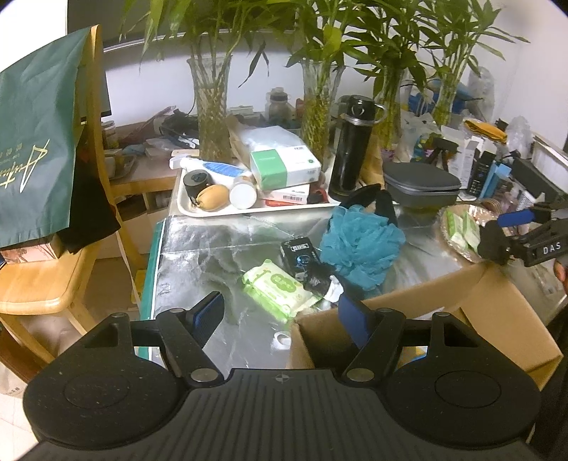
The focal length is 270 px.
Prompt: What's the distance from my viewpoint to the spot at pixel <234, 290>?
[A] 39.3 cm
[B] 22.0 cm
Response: [A] 39.3 cm

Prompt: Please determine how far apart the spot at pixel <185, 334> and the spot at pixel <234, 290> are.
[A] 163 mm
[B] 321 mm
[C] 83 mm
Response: [B] 321 mm

